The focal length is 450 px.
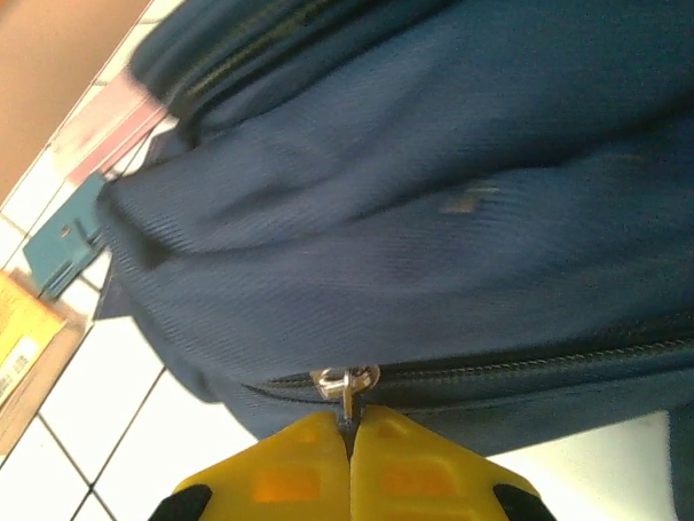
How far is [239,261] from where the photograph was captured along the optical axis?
0.084m

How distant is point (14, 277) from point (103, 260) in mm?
134

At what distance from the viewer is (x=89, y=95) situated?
0.557 meters

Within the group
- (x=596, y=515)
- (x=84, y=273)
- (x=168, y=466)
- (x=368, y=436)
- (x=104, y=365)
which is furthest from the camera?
(x=84, y=273)

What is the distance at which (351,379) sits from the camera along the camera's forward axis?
3.27 inches

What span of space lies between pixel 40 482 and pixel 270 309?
33.1 centimetres

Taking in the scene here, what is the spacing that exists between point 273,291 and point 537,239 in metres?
0.045

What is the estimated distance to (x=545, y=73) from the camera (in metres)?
0.073

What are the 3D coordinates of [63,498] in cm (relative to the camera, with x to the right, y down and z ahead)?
(-18.6, 15.6, 28.8)

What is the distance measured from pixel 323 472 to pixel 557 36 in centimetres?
7.8

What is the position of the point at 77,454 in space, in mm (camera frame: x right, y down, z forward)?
(-184, 132, 299)

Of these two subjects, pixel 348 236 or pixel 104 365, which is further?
pixel 104 365

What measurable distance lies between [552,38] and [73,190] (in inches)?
20.03

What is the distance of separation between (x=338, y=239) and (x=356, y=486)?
3.9 centimetres

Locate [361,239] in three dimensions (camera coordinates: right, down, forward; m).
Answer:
(0.002, -0.004, 0.078)

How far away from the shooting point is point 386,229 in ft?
0.255

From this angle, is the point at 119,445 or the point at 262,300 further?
the point at 119,445

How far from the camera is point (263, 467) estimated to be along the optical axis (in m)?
0.068

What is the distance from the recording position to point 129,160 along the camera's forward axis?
437 mm

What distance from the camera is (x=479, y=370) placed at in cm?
9.6

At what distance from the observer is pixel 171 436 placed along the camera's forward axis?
0.888 ft

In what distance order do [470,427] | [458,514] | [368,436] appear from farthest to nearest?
[470,427], [368,436], [458,514]

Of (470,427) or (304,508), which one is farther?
(470,427)
